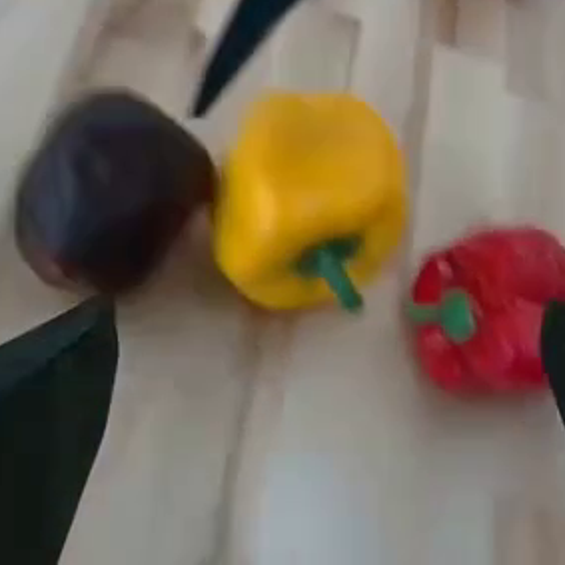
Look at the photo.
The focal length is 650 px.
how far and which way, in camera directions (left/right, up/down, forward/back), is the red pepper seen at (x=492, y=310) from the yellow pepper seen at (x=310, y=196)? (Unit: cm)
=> right by 6.6; down by 4.1; forward by 1.2
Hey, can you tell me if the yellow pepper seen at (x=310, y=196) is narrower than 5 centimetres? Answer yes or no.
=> no
